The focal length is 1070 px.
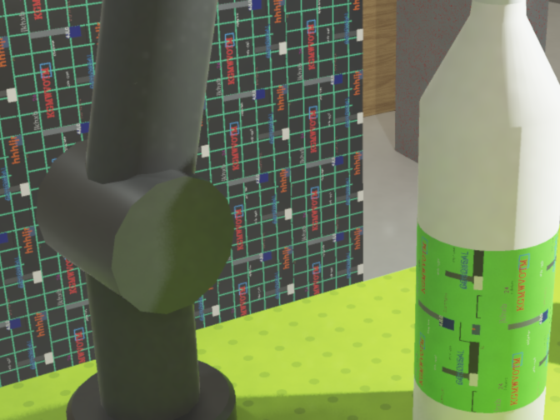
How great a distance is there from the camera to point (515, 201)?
0.62 m

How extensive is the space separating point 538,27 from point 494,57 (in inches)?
84.62

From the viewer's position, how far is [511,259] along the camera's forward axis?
2.082 feet

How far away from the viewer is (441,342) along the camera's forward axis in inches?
26.49

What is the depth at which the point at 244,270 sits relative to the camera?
2.02m

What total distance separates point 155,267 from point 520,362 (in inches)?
9.24

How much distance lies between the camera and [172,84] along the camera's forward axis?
61.4cm

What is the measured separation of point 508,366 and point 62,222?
0.29 metres

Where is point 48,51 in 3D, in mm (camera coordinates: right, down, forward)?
(-362, -249, 1693)

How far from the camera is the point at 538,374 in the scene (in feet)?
2.24

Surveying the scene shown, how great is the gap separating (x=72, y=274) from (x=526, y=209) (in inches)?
52.35

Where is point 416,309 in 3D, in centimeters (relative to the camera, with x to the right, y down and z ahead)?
(8.9, 6.5, 69.6)

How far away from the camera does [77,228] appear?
2.087 ft

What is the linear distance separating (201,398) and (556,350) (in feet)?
0.93

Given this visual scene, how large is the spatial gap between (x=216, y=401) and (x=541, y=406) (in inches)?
8.43

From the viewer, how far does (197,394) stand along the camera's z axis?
2.327ft

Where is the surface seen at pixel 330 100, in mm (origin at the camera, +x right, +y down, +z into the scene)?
(93, -202, 1976)

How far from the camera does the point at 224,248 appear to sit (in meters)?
0.66
